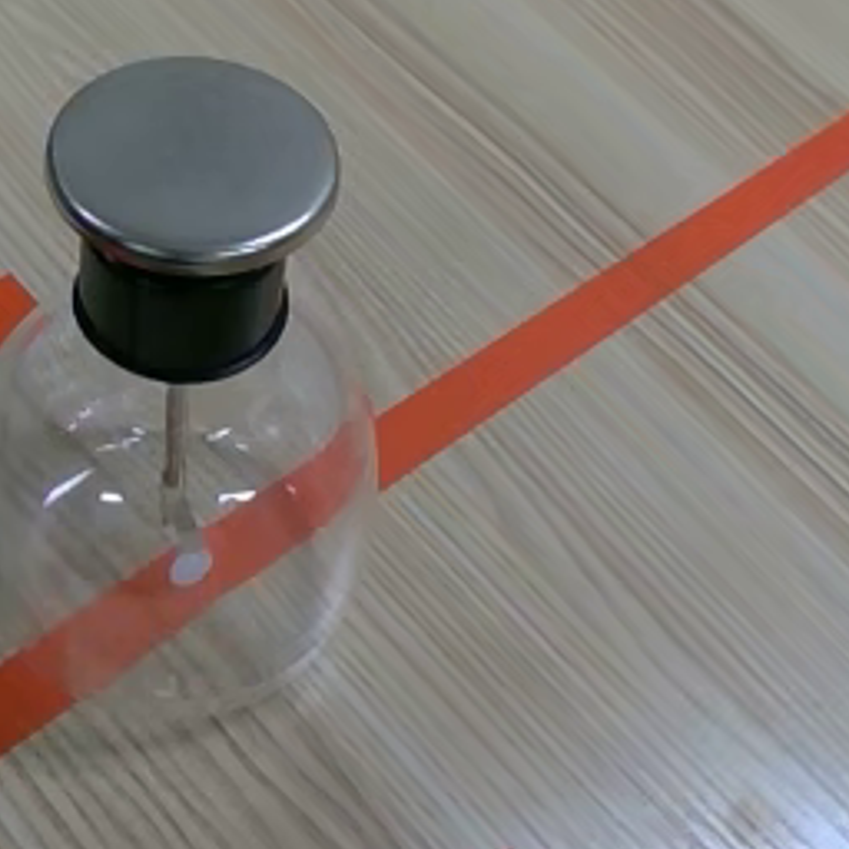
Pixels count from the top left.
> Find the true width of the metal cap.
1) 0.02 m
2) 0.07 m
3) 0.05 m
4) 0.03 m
3) 0.05 m
